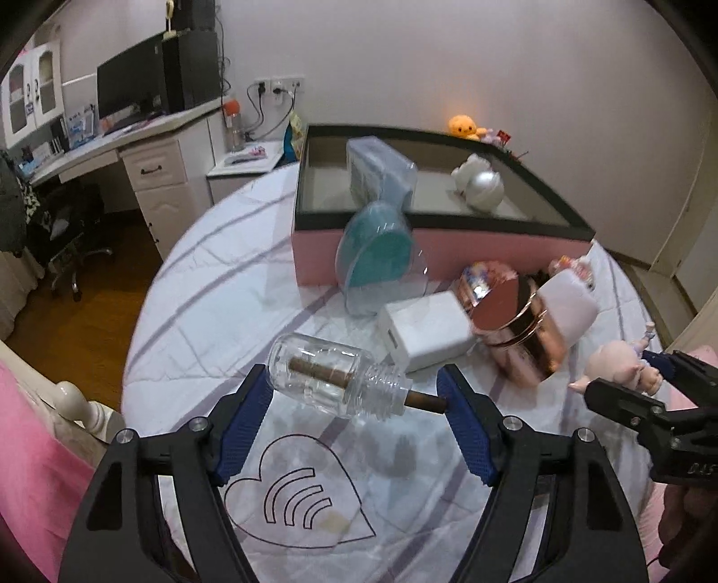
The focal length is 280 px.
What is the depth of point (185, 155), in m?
0.780
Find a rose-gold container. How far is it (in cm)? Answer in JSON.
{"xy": [512, 320], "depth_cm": 12.7}
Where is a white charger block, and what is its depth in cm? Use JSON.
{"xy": [427, 331], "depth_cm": 14.9}
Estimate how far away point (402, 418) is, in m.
0.133
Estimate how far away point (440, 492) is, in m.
0.104
